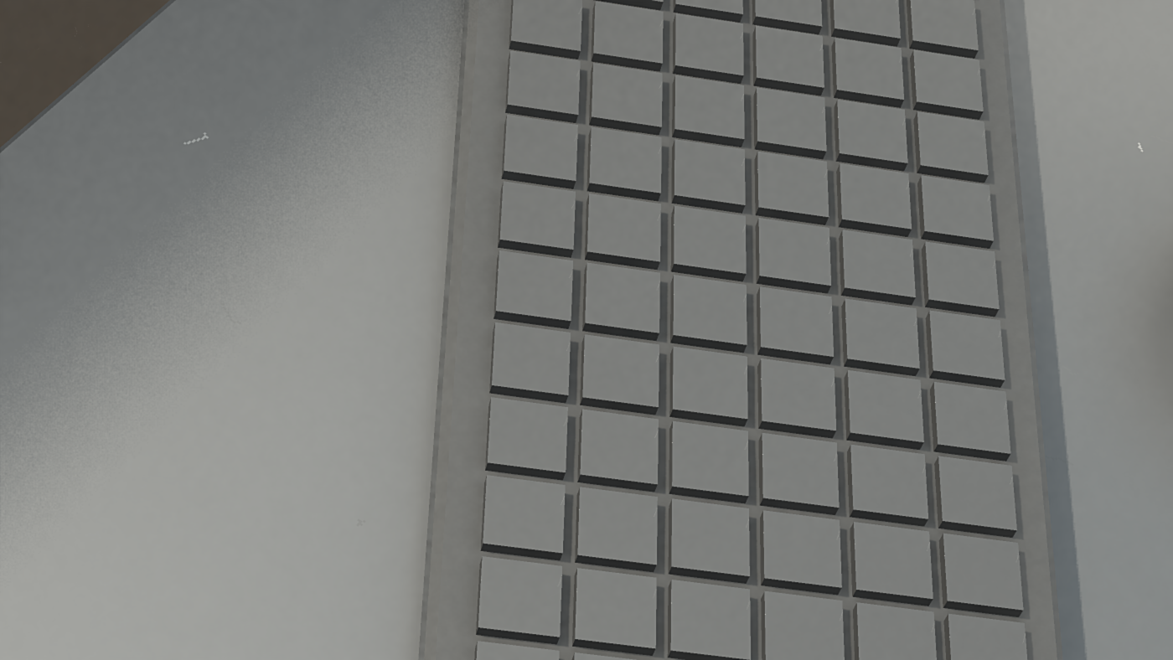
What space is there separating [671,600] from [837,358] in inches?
3.00

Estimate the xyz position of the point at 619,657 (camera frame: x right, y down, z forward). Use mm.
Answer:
(6, 63, 525)

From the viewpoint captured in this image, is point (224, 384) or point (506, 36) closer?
point (224, 384)

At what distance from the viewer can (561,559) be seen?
539mm

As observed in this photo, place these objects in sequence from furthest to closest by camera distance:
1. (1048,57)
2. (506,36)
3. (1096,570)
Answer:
1. (1048,57)
2. (506,36)
3. (1096,570)

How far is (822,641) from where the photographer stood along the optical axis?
0.54m

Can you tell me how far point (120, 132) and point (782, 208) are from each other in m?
0.15

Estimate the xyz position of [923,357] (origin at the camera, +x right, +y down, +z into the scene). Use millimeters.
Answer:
(73, 6, 586)

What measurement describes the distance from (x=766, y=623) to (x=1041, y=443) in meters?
0.08

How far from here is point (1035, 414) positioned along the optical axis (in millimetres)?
583

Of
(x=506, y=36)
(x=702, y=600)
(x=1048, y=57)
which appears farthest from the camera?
(x=1048, y=57)

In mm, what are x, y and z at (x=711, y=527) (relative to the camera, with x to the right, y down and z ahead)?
(25, 40, 547)

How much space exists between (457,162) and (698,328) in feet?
0.22

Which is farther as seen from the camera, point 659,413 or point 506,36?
point 506,36

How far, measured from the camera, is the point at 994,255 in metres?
0.60

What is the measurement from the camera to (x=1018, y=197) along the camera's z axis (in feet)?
2.03

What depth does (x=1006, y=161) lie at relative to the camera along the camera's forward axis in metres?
0.62

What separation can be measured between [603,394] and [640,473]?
0.02m

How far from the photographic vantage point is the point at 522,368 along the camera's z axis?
1.838ft

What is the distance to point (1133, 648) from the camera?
570mm

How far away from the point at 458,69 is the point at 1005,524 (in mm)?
167

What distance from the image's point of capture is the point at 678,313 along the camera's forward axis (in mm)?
577
